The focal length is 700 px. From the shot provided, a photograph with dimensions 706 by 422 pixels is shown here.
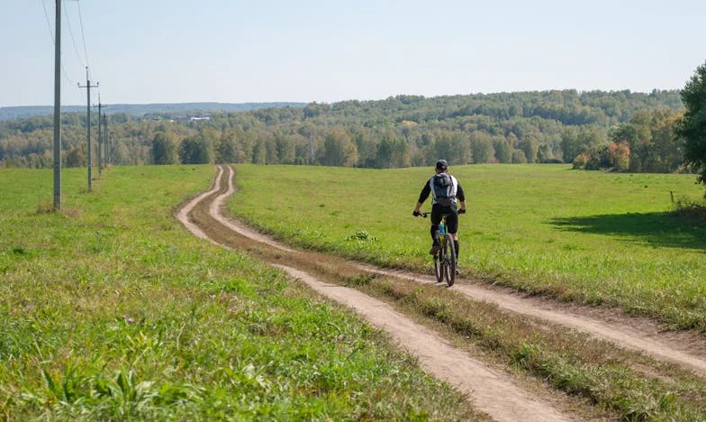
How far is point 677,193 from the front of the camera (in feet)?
229

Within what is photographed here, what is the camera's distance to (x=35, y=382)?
5.82m

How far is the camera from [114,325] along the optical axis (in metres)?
7.92

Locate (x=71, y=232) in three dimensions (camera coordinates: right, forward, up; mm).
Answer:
(-10410, 25984, -783)

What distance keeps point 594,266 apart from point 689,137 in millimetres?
31826

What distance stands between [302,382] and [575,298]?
857 cm

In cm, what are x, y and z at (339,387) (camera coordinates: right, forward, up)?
(-13, 706, -177)

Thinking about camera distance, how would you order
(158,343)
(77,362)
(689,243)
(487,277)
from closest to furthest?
1. (77,362)
2. (158,343)
3. (487,277)
4. (689,243)

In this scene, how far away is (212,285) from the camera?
12914 millimetres

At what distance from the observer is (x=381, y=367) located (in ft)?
26.1

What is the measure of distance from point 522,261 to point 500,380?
10.6 metres

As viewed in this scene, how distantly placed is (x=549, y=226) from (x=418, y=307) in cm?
3290

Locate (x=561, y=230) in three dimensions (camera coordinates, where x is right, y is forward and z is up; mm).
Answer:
(12475, 42031, -1159)

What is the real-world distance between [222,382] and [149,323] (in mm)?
2136

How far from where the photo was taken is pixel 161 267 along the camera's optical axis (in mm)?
15758

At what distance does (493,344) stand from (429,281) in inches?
268

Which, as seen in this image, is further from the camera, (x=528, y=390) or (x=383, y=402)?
(x=528, y=390)

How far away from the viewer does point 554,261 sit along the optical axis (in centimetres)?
1930

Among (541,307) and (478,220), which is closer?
(541,307)

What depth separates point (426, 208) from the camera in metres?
54.0

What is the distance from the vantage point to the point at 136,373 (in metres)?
6.08

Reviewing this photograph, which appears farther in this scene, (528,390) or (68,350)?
(528,390)

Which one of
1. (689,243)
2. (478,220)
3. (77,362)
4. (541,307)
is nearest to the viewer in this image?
(77,362)
